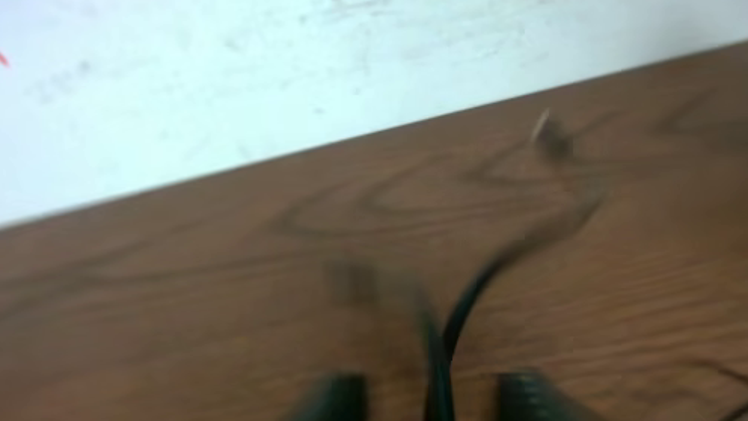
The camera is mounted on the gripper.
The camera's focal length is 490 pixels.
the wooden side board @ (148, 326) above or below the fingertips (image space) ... above
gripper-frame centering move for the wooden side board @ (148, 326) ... 25 cm to the left, 19 cm down
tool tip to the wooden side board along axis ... 27 cm
